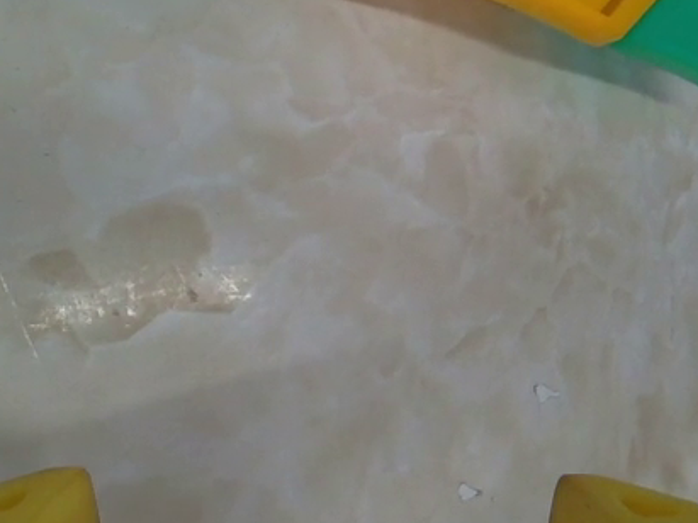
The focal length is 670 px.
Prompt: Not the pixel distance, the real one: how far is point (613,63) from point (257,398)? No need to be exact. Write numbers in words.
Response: two hundred twenty-four millimetres

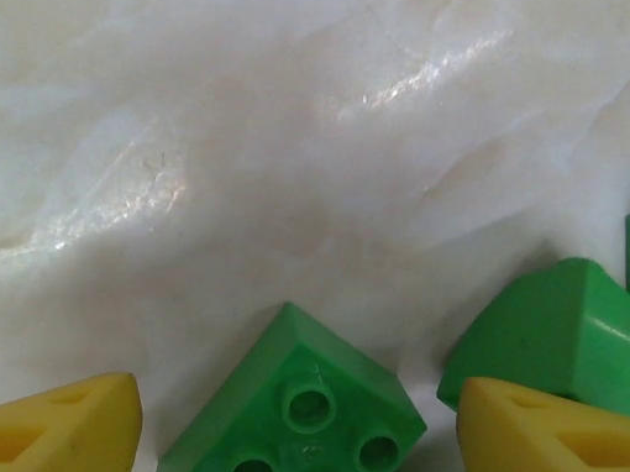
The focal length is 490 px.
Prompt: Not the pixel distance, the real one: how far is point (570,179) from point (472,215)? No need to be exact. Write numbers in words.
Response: twenty-three millimetres

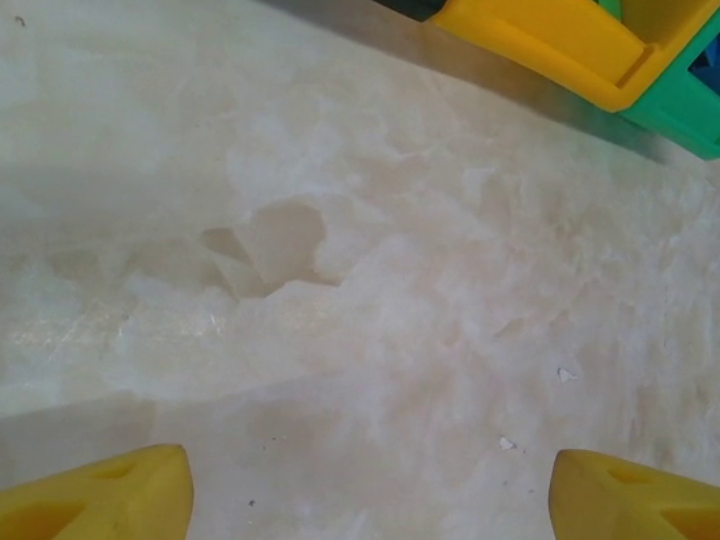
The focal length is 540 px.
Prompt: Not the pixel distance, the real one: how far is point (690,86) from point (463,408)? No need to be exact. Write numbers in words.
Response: one hundred eighty-six millimetres

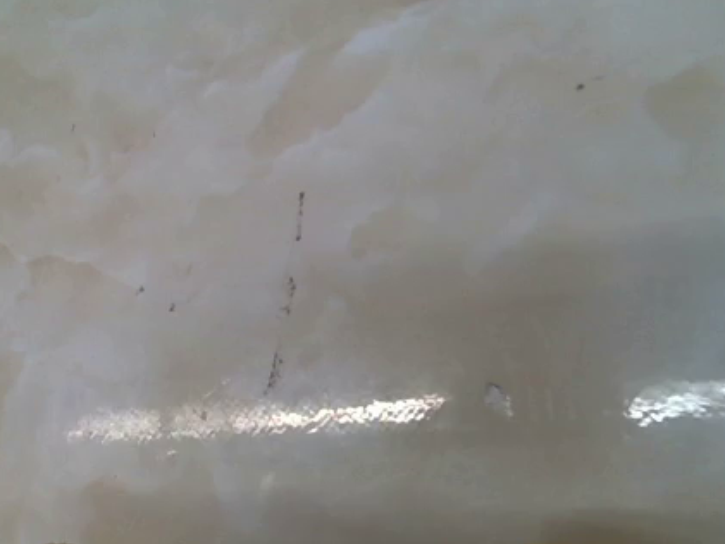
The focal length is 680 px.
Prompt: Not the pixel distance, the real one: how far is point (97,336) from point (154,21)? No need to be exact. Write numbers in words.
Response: sixty-eight millimetres

